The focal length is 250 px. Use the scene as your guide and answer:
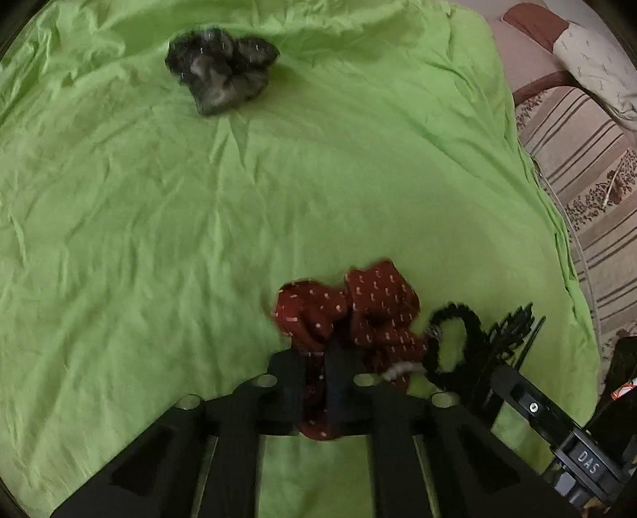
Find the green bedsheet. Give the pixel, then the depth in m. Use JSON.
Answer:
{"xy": [153, 237], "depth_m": 0.108}

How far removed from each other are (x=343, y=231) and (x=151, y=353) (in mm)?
126

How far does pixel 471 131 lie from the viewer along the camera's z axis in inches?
9.42

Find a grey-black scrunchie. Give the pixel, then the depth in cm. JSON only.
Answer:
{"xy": [220, 75], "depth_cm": 13.8}

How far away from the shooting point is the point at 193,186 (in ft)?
0.42

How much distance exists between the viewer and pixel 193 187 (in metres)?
0.13

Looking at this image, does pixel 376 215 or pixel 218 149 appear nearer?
pixel 218 149

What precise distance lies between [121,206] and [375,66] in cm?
31.4

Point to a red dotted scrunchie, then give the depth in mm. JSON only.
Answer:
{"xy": [358, 315], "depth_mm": 112}

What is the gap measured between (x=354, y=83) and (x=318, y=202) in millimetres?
193

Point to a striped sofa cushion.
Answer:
(582, 155)

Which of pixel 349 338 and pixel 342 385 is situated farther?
pixel 349 338

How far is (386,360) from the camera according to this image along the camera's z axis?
0.12 m

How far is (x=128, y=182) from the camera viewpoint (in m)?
0.11

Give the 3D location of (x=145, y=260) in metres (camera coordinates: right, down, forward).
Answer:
(-0.085, 0.000, 0.102)

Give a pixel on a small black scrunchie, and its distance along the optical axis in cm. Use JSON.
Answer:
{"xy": [452, 340], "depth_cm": 15.2}

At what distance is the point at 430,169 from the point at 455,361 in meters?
0.18

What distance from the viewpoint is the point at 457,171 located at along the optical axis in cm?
24.0

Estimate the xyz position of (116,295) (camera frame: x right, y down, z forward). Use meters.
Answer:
(-0.096, 0.017, 0.090)

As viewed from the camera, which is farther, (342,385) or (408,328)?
(408,328)

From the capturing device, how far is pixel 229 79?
14.5cm

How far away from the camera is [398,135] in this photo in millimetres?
232
